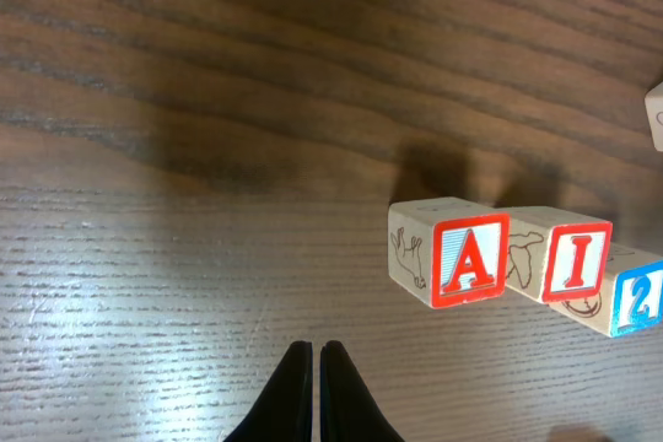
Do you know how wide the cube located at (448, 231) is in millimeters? About 40 millimetres
